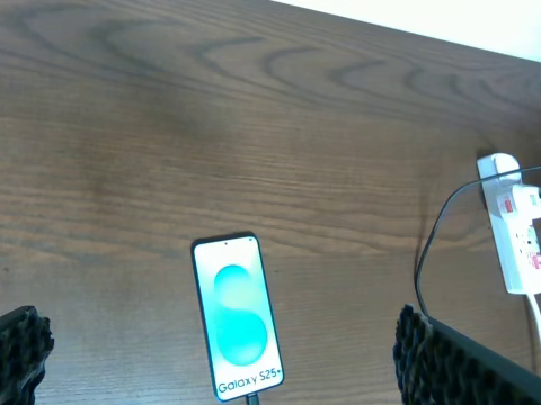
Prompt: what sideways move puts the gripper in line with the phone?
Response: right: 1.2 cm

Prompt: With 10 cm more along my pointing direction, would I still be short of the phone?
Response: yes

